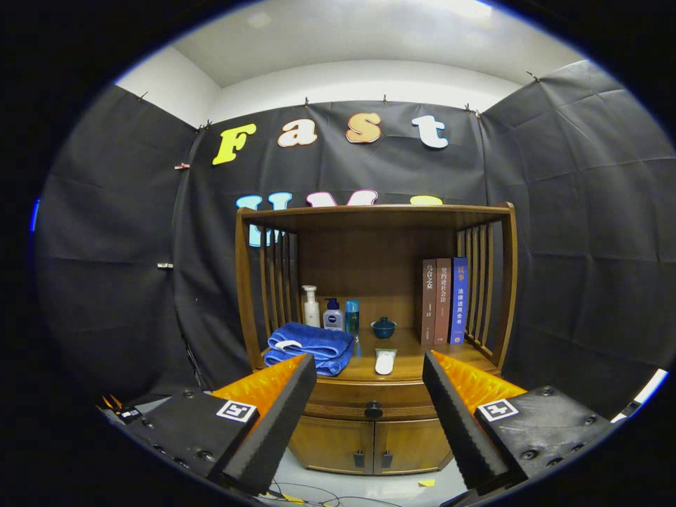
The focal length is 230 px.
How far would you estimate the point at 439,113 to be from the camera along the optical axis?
3.691 ft

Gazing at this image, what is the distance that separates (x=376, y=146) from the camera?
3.760 ft

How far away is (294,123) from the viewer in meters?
1.23

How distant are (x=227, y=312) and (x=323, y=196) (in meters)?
0.91

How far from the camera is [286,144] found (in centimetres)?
121.3

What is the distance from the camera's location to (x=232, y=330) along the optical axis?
1169 mm

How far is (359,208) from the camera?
16.25 inches

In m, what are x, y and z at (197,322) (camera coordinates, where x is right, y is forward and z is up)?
(-0.877, 1.159, -0.456)

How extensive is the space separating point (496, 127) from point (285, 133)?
1296 millimetres

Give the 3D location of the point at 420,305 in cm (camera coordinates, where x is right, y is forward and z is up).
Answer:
(22.6, 59.2, -16.7)

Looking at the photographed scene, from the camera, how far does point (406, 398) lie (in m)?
0.37

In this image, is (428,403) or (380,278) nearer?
(428,403)

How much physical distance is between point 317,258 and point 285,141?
935 millimetres

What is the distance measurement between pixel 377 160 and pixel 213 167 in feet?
3.36

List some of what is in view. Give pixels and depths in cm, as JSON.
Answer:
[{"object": "folded blue towel", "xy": [309, 346], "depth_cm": 47.0}, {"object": "small blue bowl", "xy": [383, 327], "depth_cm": 61.9}, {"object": "wooden cabinet", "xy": [507, 282], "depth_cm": 36.0}, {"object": "dark round knob", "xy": [373, 409], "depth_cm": 34.4}, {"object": "countertop", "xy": [408, 362], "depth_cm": 46.2}]

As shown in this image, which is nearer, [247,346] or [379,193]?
[247,346]

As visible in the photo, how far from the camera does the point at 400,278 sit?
28.78 inches

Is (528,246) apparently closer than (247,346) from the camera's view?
No
